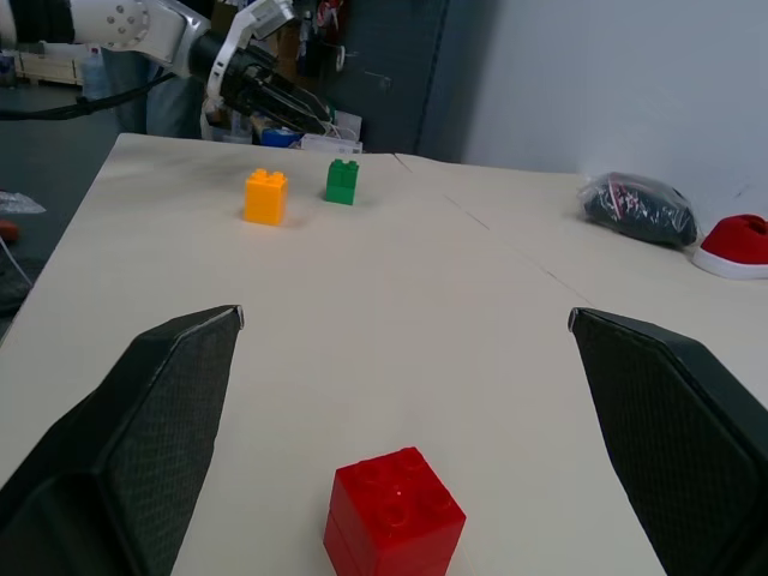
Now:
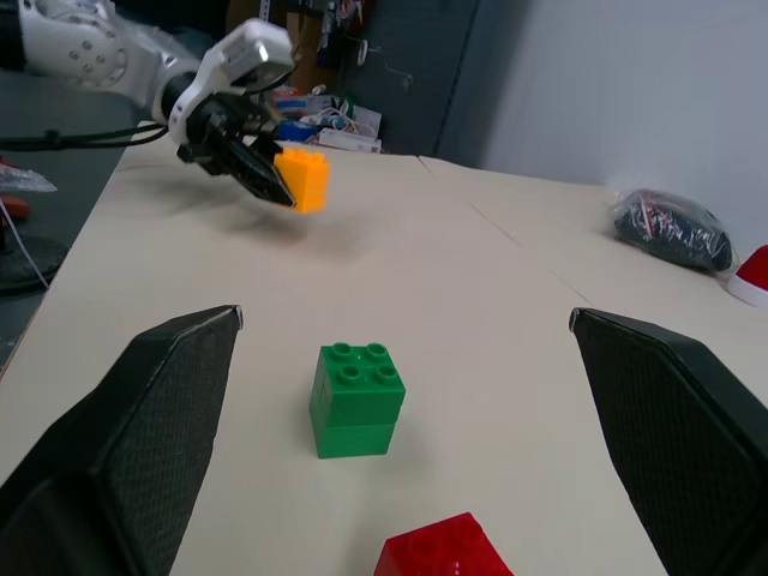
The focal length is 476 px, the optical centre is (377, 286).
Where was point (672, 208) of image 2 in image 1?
[638, 187]
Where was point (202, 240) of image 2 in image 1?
[193, 239]
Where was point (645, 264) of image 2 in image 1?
[614, 242]
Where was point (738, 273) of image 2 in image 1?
[702, 245]
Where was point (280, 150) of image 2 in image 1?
moved
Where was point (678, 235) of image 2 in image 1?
[645, 213]
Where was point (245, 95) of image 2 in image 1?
moved
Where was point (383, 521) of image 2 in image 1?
hidden
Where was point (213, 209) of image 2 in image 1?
[201, 211]
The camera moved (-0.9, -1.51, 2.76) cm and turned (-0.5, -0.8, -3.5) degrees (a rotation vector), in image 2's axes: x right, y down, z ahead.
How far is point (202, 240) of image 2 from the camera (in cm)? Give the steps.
In image 1: (193, 239)
Lens distortion: small
Without the rotation = (193, 239) rotated by (0.5, 0.8, 3.5) degrees = (204, 224)
Shift in y = 224 − 240 = -16 px
Pixels from centre = 224 − 286 = -62 px
Depth = (focal length × move down − pixels from centre × move ahead) ÷ shift = (476 × (-1.51) − (-62) × 2.76) ÷ (-16) = (-718.76 − (-171.12)) ÷ (-16) = -547.64 ÷ (-16) = 34.2 cm
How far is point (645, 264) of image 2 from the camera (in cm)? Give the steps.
In image 1: (614, 242)
Lens distortion: small
Without the rotation = (614, 242) rotated by (0.5, 0.8, 3.5) degrees = (625, 252)
Shift in x = 625 − 645 = -20 px
Pixels from centre = 625 − 377 = 248 px
Depth = (focal length × move right − pixels from centre × move ahead) ÷ shift = (476 × (-0.9) − 248 × 2.76) ÷ (-20) = (-428.4 − 684.48) ÷ (-20) = -1112.88 ÷ (-20) = 55.6 cm
